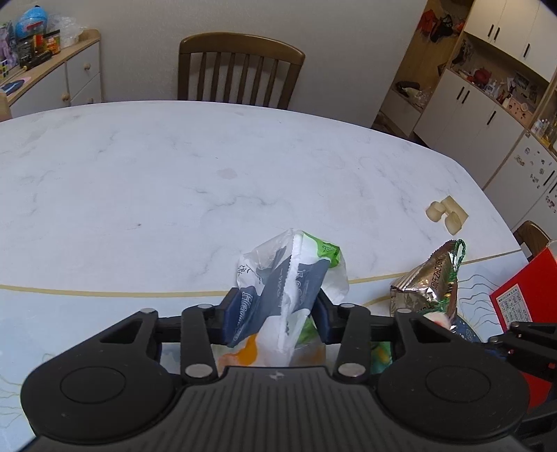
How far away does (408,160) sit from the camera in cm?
40.2

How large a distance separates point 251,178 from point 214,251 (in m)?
0.098

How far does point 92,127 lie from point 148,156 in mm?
122

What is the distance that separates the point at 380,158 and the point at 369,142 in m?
0.047

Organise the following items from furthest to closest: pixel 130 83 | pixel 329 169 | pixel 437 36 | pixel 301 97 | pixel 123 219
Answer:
pixel 437 36 > pixel 301 97 > pixel 130 83 > pixel 329 169 > pixel 123 219

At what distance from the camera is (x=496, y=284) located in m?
0.263

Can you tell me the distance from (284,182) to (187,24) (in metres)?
0.851

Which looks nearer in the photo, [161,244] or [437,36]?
[161,244]

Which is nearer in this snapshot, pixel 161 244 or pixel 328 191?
pixel 161 244

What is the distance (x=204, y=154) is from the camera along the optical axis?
0.273 m

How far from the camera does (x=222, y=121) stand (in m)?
0.326

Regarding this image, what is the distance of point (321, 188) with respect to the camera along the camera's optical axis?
0.928ft

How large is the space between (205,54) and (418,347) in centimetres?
97.7

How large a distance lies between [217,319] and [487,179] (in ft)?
7.370

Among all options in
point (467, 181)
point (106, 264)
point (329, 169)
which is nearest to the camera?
point (106, 264)

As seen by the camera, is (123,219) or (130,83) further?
(130,83)

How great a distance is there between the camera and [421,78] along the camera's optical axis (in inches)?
87.11

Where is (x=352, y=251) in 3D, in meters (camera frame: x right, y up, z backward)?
(0.071, -0.019, -0.235)

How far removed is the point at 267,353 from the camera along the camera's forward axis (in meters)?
0.108

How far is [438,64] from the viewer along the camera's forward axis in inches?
76.21

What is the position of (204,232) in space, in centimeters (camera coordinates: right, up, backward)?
(-5.9, -0.1, -20.9)

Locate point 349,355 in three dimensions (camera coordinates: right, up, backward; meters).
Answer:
(0.021, -0.035, -0.065)

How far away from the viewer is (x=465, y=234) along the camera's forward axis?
0.313 meters
